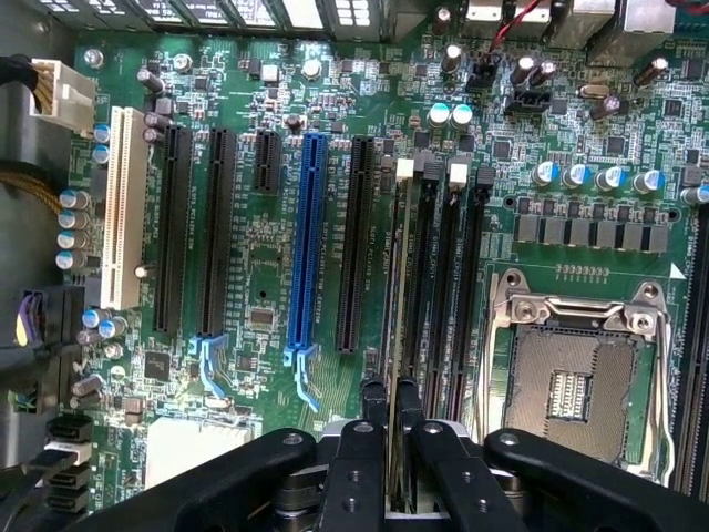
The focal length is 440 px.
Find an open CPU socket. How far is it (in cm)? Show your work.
Location: (571, 377)
Edge pixels: (481, 367), (668, 384)
Span in the image = sqrt((668 - 481)**2 + (384 - 367)**2) = 188 px
Actual span ~ 7.5 cm
Depth = focal length * actual span / span in the image = 440 * 7.5 / 188 = 17.6 cm
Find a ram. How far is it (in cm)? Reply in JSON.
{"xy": [399, 278], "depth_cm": 18.4}
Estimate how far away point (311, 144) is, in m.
0.18
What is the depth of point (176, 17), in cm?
18.0
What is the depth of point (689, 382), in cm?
17.4
